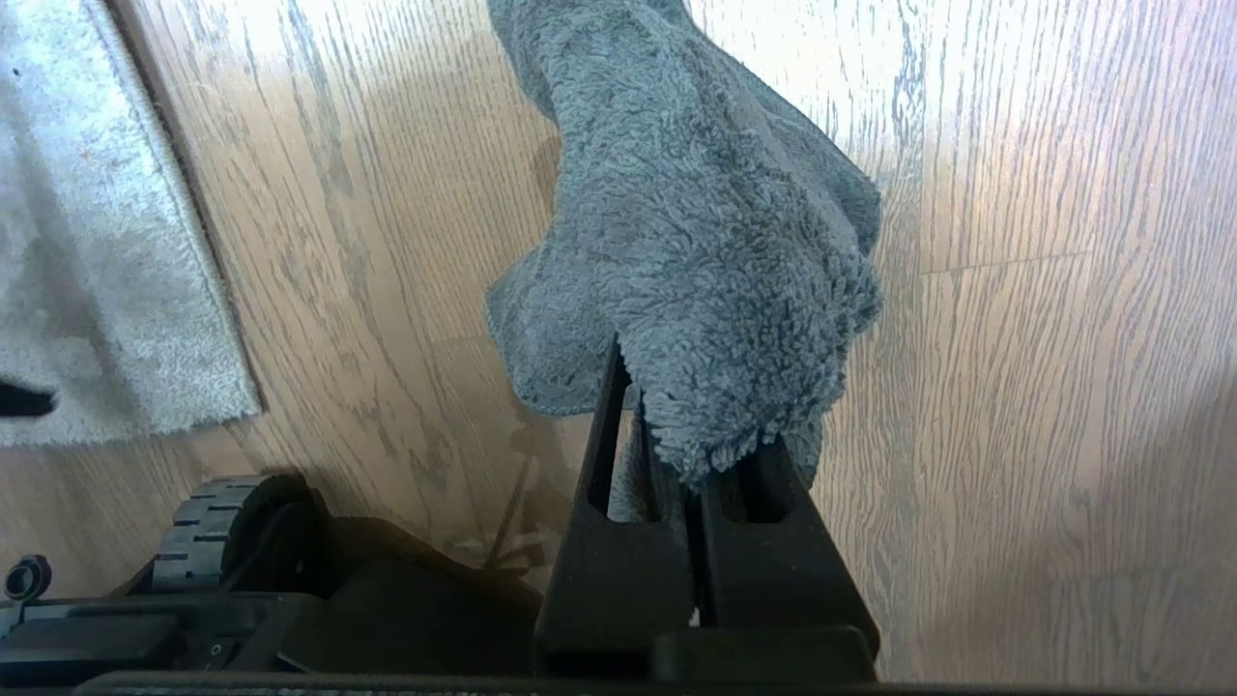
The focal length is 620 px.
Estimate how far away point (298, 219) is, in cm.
45.5
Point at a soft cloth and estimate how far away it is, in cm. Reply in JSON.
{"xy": [118, 336], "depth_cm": 46.5}
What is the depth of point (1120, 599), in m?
0.582
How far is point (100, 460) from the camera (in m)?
0.532
